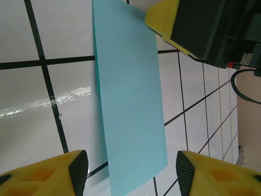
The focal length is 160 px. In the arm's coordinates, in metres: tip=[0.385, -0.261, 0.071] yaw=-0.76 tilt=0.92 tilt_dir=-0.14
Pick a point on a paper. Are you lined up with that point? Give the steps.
Paper: pixel (130, 102)
Going straight down, the gripper lands at: (79, 140)
Offset right in the picture ≈ 0.054 m
Offset up in the picture ≈ 0.032 m
Picture right, in the arm's axes = (cos(yaw), sin(yaw)) = (cos(-0.76), sin(-0.76)) = (0.725, -0.689)
Picture up, in the arm's axes = (-sin(yaw), cos(yaw)) = (0.689, 0.725)
Move = offset right * picture right + offset up * picture up = 0.054 * (0.725, -0.689) + 0.032 * (0.689, 0.725) = (0.061, -0.014) m
Target = tip + move = (0.385, -0.261) + (0.061, -0.014) = (0.446, -0.275) m
Distance to move = sqrt(0.061^2 + (-0.014)^2) = 0.063 m
Lined up (within 0.02 m)? 0.063 >= 0.02, so no
